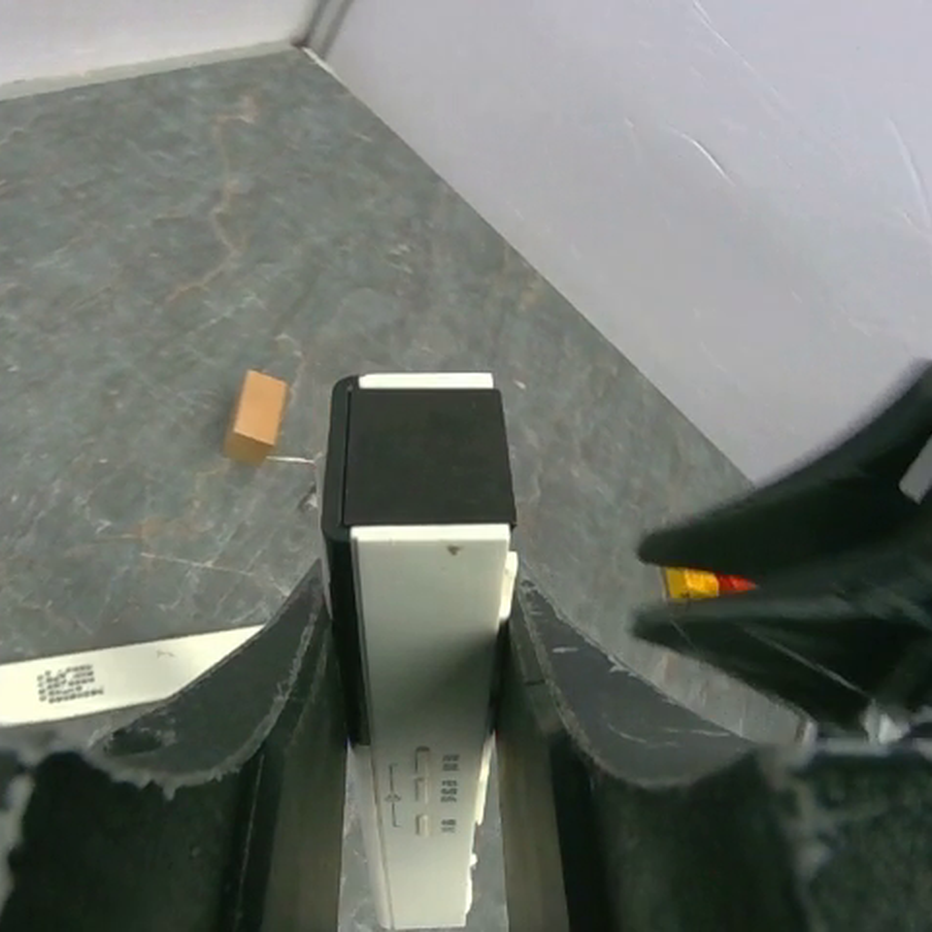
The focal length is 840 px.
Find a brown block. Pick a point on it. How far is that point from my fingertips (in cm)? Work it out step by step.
Where the fingertips would meet: pixel (423, 573), depth ~ 14.9 cm
Brown block: pixel (259, 412), depth ~ 48.8 cm
Ahead = object depth - fingertip depth = 48.8 - 14.9 = 33.9 cm
Right of the fingertips ~ -10.0 cm
Down from the fingertips ~ -5.1 cm
Straight-line distance = sqrt(ahead**2 + right**2 + down**2) = sqrt(33.9**2 + (-10.0)**2 + (-5.1)**2) = 35.7 cm
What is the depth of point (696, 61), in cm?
67.1
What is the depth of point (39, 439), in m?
0.436
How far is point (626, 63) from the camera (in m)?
0.699
